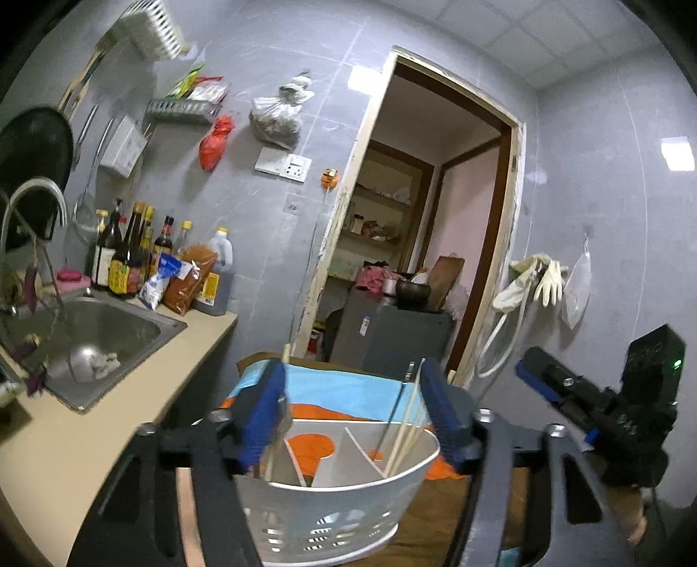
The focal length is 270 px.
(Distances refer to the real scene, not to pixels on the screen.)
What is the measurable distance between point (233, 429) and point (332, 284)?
82.86 inches

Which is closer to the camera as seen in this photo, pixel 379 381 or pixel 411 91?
pixel 379 381

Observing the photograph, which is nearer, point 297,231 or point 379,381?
point 379,381

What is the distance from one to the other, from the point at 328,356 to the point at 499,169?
158.6cm

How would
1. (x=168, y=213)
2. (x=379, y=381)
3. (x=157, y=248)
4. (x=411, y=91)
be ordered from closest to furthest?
(x=379, y=381) < (x=157, y=248) < (x=168, y=213) < (x=411, y=91)

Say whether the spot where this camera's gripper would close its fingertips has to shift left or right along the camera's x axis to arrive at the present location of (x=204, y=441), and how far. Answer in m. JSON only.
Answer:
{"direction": "left", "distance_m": 0.043}

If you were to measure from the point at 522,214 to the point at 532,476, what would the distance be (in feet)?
4.123

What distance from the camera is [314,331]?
1951mm

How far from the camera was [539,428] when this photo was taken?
70.0 cm

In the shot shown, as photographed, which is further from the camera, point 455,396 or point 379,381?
point 379,381

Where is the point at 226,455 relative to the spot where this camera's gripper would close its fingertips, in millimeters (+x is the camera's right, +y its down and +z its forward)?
(-36, 12, -69)

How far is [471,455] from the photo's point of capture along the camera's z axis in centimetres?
6.5

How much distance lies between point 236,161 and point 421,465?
2.978 feet

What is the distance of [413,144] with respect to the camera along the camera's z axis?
6.820 ft

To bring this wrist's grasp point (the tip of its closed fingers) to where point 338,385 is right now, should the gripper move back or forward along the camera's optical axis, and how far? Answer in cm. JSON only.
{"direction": "forward", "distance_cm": 36.6}

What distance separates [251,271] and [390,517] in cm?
78.0

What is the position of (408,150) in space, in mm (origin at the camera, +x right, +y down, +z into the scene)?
(518, -1277, 2089)

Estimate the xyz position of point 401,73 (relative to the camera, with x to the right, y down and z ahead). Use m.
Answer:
(0.238, -1.015, 0.901)

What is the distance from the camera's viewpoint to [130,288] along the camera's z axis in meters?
0.545

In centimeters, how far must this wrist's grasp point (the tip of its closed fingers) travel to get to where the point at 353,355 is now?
135.7

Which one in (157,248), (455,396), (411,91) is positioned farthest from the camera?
(411,91)

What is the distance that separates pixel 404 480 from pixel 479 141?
204.3 cm

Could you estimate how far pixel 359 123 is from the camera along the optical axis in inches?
31.83

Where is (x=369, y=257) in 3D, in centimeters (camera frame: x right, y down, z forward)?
(16.3, -31.0, 226.4)

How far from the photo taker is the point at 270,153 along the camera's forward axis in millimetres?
752

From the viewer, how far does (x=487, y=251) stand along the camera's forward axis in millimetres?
1094

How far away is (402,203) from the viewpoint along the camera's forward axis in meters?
2.205
